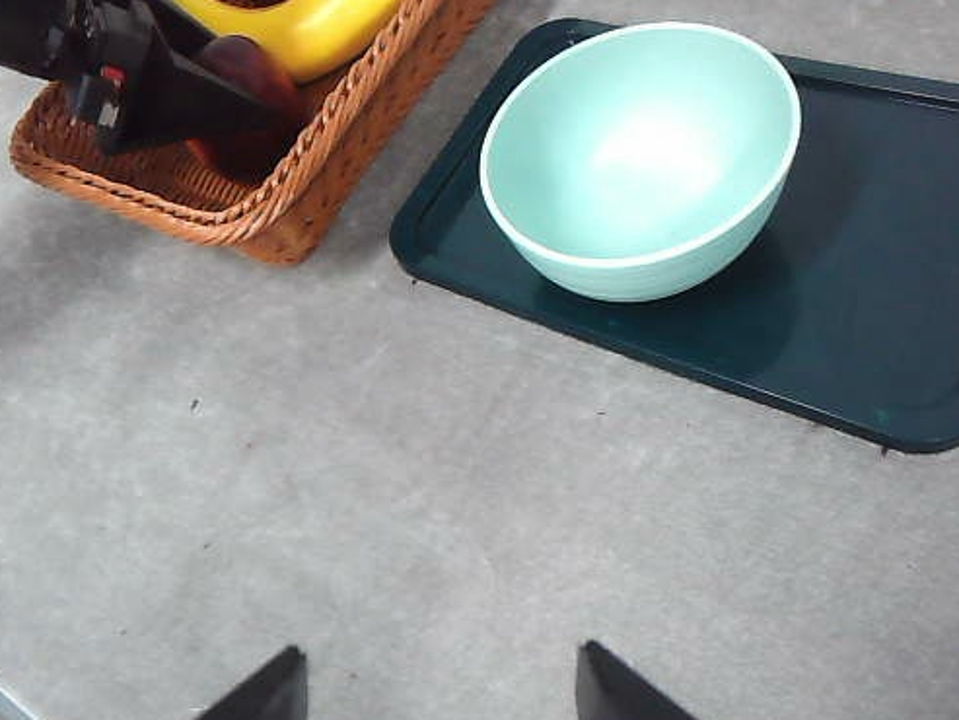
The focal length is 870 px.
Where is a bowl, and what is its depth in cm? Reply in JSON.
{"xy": [637, 162], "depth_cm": 38.8}
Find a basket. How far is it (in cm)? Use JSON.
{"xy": [277, 220], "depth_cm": 38.9}
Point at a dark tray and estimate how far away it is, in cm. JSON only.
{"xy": [878, 310], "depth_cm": 33.6}
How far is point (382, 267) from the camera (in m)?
0.43
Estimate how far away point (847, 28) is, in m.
0.41
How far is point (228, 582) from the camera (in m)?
0.38
